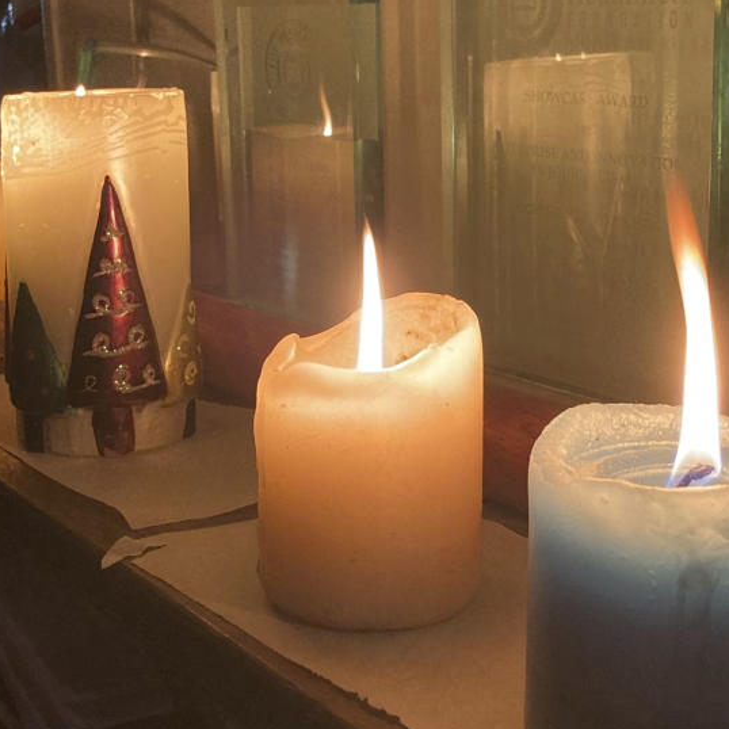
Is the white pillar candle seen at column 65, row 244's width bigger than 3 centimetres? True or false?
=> true
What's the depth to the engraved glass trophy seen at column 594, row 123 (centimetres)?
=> about 72.9 centimetres
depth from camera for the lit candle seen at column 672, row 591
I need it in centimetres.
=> about 53.5 centimetres
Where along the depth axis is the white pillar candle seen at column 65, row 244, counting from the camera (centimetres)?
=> about 78.2 centimetres
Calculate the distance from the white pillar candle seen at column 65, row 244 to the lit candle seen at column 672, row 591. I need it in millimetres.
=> about 326 millimetres
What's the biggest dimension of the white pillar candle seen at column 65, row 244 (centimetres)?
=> about 13.6 centimetres
